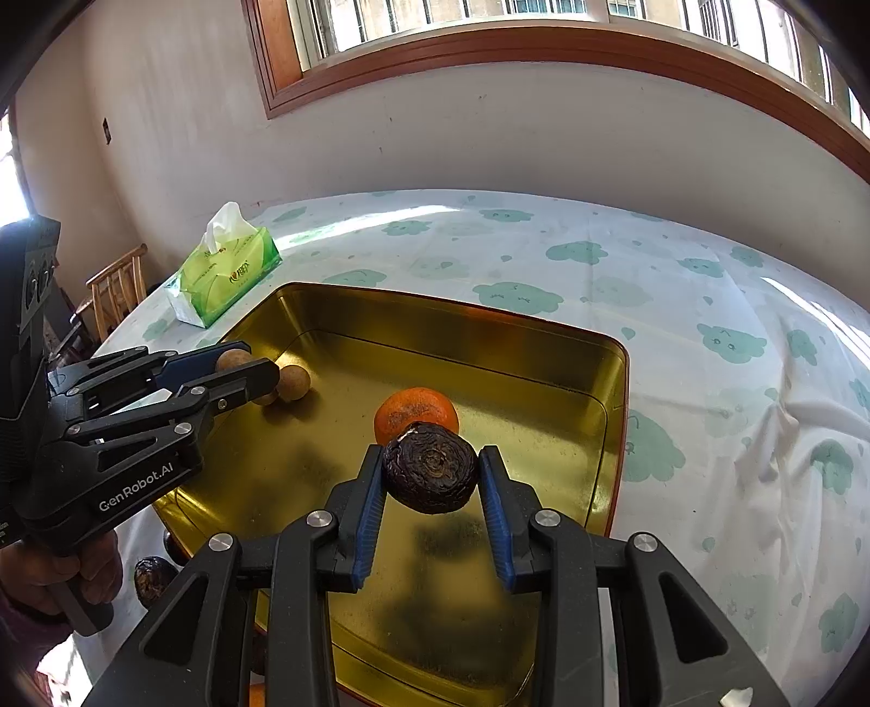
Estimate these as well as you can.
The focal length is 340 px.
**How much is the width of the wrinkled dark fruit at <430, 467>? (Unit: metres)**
around 0.033 m

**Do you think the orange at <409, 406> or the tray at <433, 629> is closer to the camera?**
the tray

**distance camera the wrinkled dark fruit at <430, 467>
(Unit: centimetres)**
around 10.7 cm

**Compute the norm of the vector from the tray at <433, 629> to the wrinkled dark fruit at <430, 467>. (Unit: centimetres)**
around 8.1 cm

